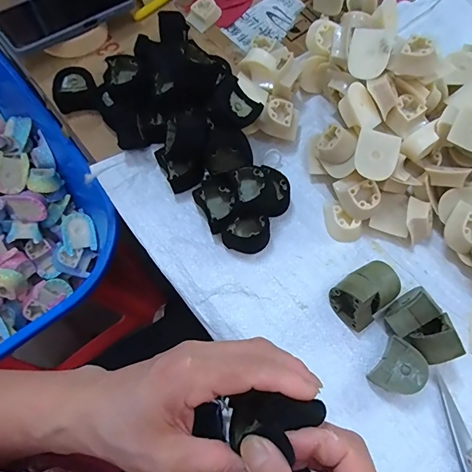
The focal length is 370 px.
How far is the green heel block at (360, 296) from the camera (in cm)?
36.3
